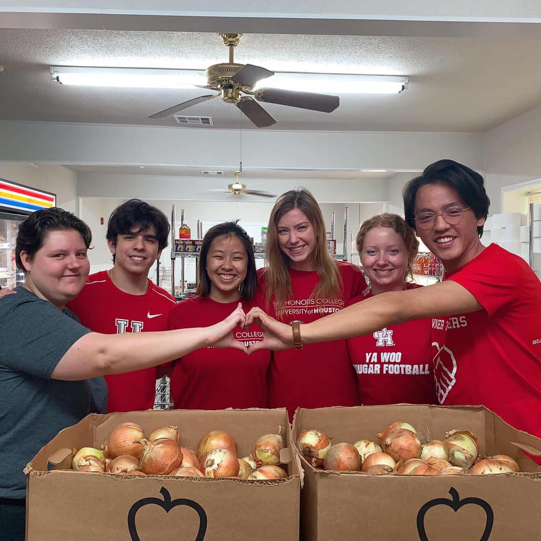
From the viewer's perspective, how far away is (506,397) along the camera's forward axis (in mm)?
1352

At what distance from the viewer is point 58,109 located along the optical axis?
19.8 ft

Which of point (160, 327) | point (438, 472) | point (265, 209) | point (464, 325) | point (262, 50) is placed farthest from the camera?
point (265, 209)

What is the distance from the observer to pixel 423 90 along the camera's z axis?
5.16 m

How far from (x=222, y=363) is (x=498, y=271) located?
43.6 inches

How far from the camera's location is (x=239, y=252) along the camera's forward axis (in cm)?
213

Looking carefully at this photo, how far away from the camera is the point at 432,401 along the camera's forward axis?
1.88 meters

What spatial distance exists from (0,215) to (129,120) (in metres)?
1.98

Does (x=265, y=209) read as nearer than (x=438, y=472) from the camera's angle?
No

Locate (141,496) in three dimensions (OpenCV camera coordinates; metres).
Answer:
(-0.22, 0.38, 0.86)

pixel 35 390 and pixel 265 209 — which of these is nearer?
pixel 35 390

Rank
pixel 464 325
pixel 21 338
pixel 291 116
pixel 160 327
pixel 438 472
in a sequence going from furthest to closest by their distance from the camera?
1. pixel 291 116
2. pixel 160 327
3. pixel 464 325
4. pixel 21 338
5. pixel 438 472

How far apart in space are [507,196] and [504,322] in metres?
5.44

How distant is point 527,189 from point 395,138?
5.90 ft

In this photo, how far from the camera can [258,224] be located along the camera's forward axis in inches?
489

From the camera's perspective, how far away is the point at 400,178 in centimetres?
960

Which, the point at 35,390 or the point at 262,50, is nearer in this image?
the point at 35,390

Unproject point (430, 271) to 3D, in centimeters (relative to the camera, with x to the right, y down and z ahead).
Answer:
(196, 1, 632)

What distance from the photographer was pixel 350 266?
2.39 metres

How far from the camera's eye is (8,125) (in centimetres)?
654

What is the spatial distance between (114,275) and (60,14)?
1273 millimetres

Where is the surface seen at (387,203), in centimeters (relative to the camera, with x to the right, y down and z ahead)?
(236, -135, 1044)

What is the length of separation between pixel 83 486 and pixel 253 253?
145cm
